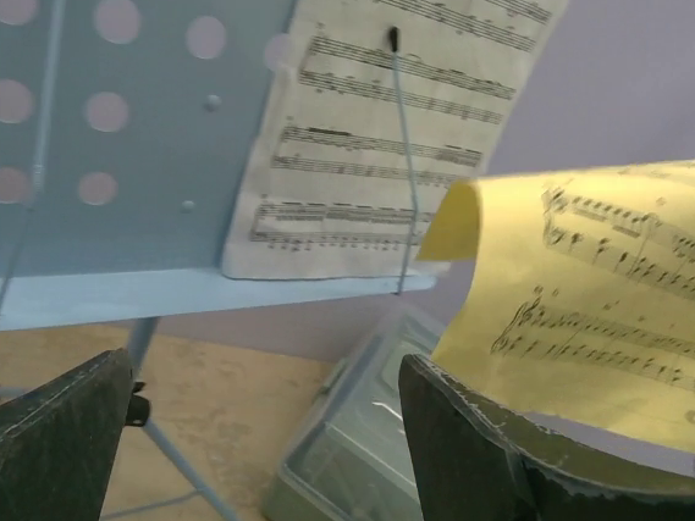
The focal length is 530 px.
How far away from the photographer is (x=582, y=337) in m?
0.207

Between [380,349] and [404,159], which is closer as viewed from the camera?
[404,159]

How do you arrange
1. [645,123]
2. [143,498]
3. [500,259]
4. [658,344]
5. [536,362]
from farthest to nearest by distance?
[645,123]
[143,498]
[658,344]
[536,362]
[500,259]

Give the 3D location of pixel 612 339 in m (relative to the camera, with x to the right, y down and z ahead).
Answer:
(0.105, 0.032, 0.220)

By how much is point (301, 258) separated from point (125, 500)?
48.4 cm

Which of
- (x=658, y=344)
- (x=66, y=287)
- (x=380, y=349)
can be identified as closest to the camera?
(x=658, y=344)

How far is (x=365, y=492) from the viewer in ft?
2.084

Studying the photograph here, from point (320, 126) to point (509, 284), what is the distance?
0.183m

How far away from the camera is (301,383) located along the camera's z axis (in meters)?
0.969

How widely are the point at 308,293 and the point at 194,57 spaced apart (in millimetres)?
178

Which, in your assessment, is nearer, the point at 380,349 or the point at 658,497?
the point at 658,497

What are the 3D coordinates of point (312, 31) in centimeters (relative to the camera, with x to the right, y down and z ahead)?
(-1.9, -12.0, 27.7)

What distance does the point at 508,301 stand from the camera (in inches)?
6.74

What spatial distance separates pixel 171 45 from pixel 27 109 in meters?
0.071

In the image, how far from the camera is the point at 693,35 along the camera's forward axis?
830mm

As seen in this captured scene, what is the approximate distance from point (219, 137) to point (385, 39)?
0.363 ft

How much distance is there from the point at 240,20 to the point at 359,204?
0.503 feet

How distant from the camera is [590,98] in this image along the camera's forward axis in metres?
0.854

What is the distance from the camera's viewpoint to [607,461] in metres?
0.080

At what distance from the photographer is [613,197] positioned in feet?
0.615

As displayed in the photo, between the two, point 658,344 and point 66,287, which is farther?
point 66,287

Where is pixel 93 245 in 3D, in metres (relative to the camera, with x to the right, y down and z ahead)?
(-0.142, -0.008, 0.279)

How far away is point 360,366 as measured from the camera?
2.487 feet
